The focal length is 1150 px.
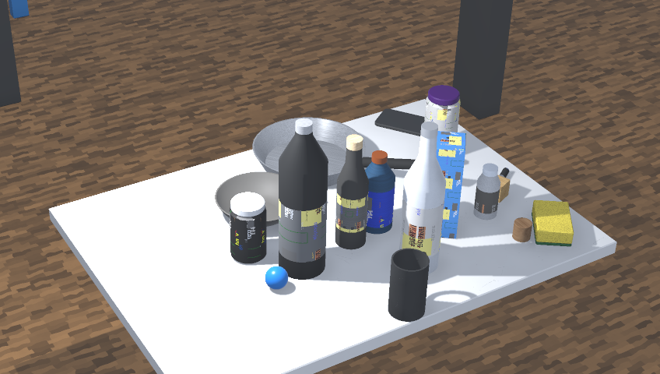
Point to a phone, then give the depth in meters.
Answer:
(400,121), 2.599 meters

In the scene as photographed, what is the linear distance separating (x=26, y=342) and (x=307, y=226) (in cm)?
114.5

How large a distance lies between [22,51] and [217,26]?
2.402 ft

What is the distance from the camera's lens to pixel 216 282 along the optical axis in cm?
211.5

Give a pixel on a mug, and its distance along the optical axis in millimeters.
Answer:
(408,284), 1990 millimeters

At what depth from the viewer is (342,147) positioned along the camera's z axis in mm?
2507

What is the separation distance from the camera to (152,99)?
392.8 centimetres

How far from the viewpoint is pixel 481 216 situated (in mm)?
2301

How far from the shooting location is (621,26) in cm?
449.5

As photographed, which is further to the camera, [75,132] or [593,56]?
[593,56]

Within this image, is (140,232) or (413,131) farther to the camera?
(413,131)

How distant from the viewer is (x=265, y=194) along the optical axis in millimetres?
2340

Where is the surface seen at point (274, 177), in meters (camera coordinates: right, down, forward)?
(-0.113, -0.020, 2.344)

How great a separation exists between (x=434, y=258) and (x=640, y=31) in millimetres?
2641

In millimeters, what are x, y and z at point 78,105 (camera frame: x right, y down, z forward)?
(-850, -275, 3880)

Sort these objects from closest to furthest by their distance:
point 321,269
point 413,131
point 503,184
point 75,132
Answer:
point 321,269 < point 503,184 < point 413,131 < point 75,132

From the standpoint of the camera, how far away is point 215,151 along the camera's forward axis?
3660 mm

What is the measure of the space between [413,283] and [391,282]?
0.044 metres

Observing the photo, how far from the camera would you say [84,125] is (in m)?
3.771
